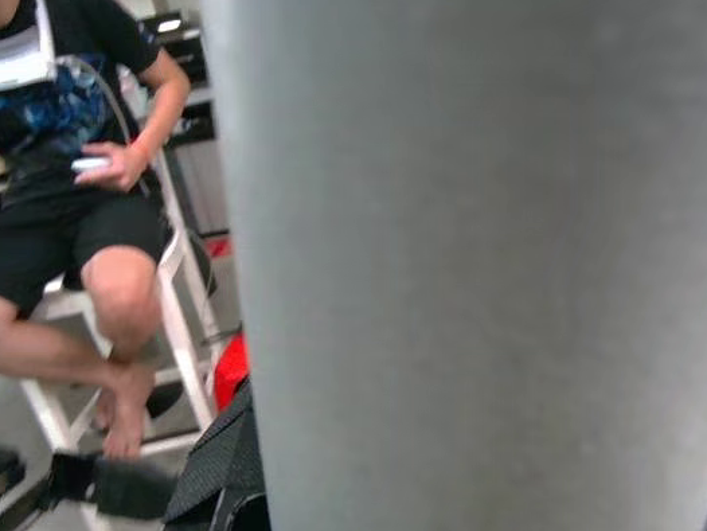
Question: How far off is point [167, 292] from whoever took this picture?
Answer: 1063mm

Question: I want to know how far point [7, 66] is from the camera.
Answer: 1010mm

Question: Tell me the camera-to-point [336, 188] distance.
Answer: 45mm

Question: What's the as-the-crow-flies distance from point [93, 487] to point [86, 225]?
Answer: 961mm

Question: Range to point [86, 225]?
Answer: 1063mm

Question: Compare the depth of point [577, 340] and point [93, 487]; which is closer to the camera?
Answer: point [577, 340]

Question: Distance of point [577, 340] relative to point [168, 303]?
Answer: 1089mm

